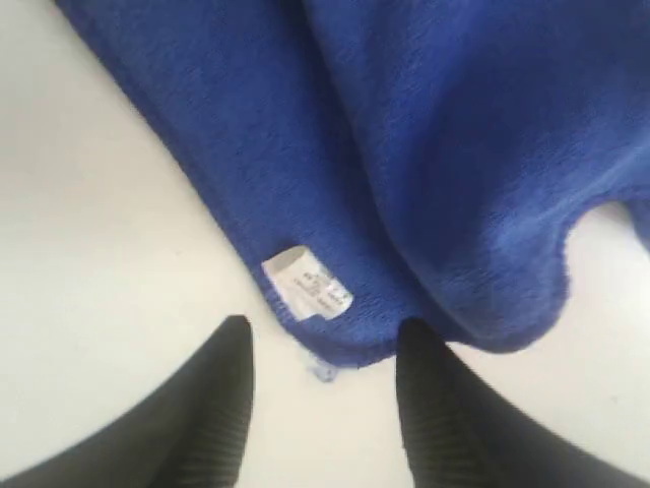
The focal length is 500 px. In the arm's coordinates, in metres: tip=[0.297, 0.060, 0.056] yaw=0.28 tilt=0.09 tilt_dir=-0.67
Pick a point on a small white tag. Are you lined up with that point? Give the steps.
Small white tag: pixel (307, 288)
Where the gripper would land: (313, 265)
Error right in the picture ≈ -0.001 m
Error up in the picture ≈ -0.008 m
Picture right, in the arm's axes = (cos(yaw), sin(yaw)) = (cos(0.28), sin(0.28)) = (0.961, 0.276)
Picture up, in the arm's axes = (-sin(yaw), cos(yaw)) = (-0.276, 0.961)
Move = error right × picture right + error up × picture up = -0.001 × (0.961, 0.276) + (-0.008) × (-0.276, 0.961) = (0.001, -0.008) m
New position = tip + move = (0.297, 0.060) + (0.001, -0.008) = (0.298, 0.052) m
Distance to move = √(0.001² + (-0.008)²) = 0.008 m
Lined up (within 0.02 m)? 0.008 < 0.02, so yes
